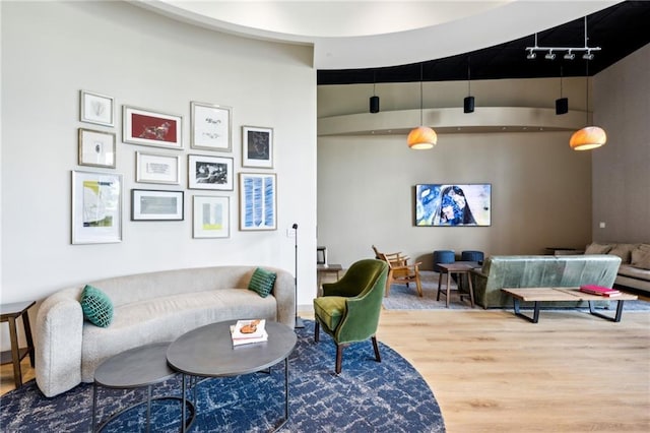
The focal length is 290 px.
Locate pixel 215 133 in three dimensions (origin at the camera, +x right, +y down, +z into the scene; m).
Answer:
(-1.46, -1.11, 3.83)

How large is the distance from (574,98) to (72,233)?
9998 millimetres

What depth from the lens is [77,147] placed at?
9.89ft

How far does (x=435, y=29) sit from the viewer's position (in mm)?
3393

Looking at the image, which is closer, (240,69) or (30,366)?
(30,366)

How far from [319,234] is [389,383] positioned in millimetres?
5016

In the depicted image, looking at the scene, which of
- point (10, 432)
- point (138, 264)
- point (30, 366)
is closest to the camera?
point (10, 432)

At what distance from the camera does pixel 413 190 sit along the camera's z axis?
7.20 metres

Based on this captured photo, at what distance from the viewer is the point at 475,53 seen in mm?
5867

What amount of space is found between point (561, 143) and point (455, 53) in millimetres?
4980

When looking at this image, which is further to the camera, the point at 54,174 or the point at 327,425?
the point at 54,174

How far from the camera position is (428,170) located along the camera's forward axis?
7.19m

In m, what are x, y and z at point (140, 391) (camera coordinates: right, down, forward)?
(-1.47, 1.39, 2.28)

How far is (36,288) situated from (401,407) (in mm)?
3554

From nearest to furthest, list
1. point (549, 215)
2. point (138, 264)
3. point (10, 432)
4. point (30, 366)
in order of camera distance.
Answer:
point (10, 432)
point (30, 366)
point (138, 264)
point (549, 215)

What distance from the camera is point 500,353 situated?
294cm

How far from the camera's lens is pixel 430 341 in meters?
3.24

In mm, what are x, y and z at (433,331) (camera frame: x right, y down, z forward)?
(1317, 1403, 3492)

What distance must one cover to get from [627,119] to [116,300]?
954cm

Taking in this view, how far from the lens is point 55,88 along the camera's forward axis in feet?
9.55

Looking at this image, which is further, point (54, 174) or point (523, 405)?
point (54, 174)

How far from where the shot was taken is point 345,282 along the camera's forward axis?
345 centimetres

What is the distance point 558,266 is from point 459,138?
404 cm
